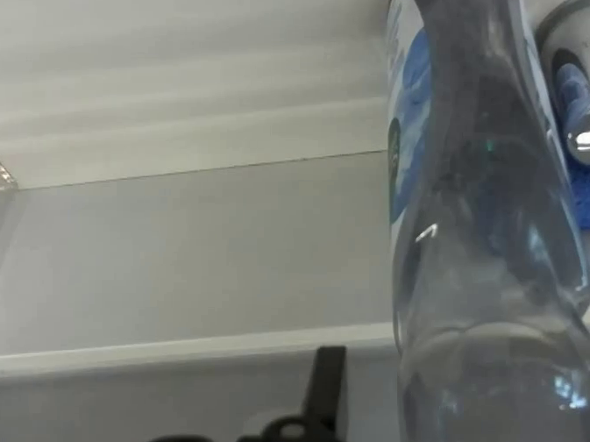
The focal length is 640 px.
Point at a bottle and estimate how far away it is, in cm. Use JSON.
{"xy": [509, 419], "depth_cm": 14.6}
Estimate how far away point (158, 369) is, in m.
0.269
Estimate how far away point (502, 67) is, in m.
0.184
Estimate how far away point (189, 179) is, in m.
0.319
